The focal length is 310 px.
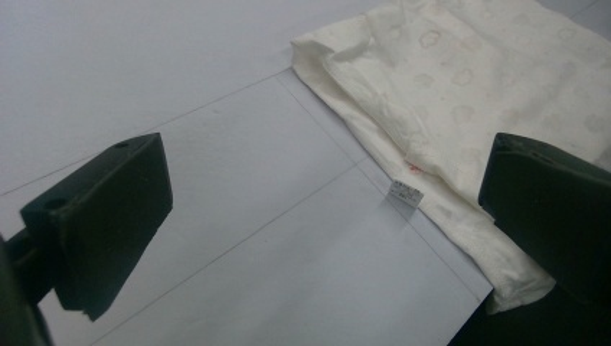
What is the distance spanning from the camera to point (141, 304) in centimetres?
14.8

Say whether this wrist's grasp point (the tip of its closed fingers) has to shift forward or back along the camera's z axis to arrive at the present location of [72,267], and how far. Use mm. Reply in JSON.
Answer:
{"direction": "back", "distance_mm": 52}

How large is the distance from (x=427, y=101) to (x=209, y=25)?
18.4 cm

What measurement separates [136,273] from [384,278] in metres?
0.13

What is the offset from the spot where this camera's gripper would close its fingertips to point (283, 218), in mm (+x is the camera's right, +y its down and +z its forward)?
(-18, 31, 74)

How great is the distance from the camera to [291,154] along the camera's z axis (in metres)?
0.20

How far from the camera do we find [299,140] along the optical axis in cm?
21.0

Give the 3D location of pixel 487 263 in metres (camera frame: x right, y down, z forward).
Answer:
(0.108, 0.053, 0.185)

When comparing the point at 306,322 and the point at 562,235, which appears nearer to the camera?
the point at 562,235

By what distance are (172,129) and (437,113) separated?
0.624 feet

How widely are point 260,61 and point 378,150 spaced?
113 mm

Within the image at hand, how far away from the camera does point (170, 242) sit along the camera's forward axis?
0.17m

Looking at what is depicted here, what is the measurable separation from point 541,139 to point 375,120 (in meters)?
0.14

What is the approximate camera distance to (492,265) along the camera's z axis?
184 millimetres

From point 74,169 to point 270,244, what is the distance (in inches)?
4.64

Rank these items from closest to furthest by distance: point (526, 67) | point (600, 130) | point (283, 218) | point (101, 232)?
1. point (101, 232)
2. point (283, 218)
3. point (600, 130)
4. point (526, 67)

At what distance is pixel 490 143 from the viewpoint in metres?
0.23

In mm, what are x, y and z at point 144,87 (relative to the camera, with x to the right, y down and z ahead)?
(-109, -58, 211)

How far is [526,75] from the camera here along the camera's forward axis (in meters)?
0.27

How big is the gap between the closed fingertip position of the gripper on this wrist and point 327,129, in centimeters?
11.5

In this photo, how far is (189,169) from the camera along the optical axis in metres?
0.19

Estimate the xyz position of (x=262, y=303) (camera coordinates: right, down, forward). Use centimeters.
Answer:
(-2.1, 6.6, 15.7)

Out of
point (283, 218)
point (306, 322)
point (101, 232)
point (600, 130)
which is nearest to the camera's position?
point (101, 232)

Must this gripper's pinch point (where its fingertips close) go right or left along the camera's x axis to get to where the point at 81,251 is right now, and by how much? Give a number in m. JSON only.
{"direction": "left", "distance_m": 0.046}

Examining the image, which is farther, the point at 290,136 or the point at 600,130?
the point at 600,130

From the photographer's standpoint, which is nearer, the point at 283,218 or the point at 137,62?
the point at 283,218

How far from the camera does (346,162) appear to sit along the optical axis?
0.680ft
